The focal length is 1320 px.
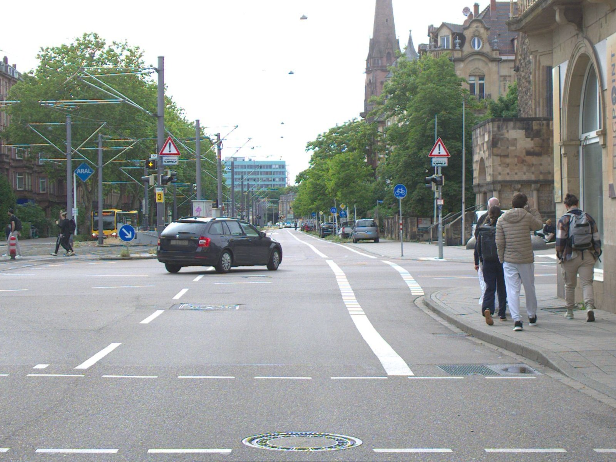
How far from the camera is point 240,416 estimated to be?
984cm

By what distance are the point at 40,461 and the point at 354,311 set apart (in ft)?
47.0

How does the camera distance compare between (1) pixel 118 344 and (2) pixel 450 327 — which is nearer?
(1) pixel 118 344

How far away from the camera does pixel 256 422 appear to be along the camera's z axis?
9.60m

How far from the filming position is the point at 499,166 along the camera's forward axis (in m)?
73.3

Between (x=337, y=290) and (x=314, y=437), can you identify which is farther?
(x=337, y=290)

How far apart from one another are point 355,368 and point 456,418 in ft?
11.5

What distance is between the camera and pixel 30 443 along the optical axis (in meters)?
8.48

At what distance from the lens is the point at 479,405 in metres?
10.5

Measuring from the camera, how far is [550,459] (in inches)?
322

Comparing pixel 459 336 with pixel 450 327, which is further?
pixel 450 327

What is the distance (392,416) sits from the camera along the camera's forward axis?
982cm

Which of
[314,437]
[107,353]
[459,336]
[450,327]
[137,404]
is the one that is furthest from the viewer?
[450,327]

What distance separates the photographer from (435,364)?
535 inches

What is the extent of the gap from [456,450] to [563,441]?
88cm

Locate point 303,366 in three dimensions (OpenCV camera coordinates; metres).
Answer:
(-0.05, 1.36, 13.35)

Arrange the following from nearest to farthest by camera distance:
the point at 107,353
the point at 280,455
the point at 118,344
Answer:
the point at 280,455 < the point at 107,353 < the point at 118,344

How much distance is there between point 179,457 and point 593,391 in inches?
185

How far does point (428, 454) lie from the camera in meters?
8.31

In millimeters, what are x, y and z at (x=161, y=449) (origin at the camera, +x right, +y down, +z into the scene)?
(-927, 1379, 8363)

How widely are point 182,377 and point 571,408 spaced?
374 centimetres

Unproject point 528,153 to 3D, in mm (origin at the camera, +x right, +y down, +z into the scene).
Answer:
(11978, -4198, 72002)

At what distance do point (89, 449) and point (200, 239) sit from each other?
25115 millimetres
